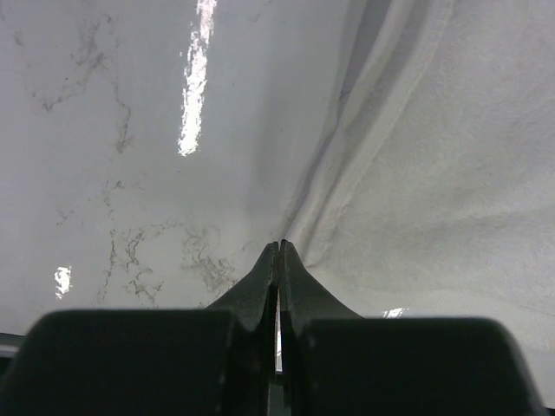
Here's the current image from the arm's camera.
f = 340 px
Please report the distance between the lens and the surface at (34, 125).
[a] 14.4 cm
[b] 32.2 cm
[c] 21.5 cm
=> [a] 14.4 cm
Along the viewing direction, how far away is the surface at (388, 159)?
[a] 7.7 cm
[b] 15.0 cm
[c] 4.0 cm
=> [b] 15.0 cm
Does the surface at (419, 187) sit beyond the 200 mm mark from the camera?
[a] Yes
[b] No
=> [b] No
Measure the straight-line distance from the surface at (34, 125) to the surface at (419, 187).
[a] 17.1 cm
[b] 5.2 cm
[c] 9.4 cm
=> [a] 17.1 cm
